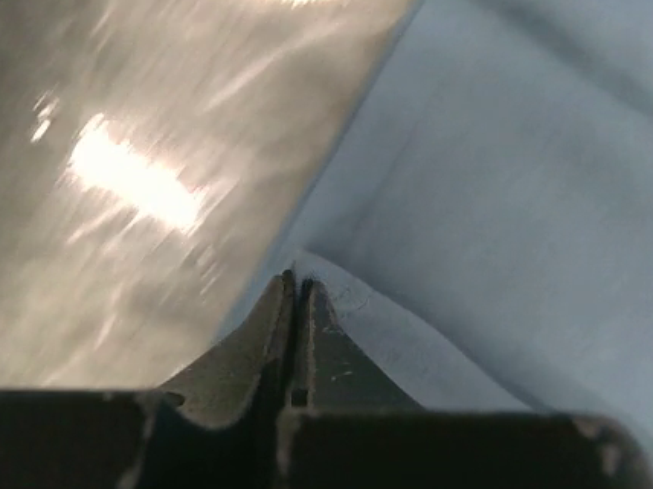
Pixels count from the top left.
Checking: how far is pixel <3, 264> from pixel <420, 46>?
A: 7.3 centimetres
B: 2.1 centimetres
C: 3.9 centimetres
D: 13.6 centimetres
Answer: D
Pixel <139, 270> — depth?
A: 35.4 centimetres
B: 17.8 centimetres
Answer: B
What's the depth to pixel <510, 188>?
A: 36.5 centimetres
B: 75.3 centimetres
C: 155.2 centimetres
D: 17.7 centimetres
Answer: D
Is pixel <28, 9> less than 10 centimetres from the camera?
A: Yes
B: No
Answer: B
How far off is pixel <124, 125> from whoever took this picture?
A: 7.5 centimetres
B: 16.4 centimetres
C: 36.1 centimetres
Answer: B
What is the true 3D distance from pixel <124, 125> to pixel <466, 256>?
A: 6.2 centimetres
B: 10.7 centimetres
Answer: B
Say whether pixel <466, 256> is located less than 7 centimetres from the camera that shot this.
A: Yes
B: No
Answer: B
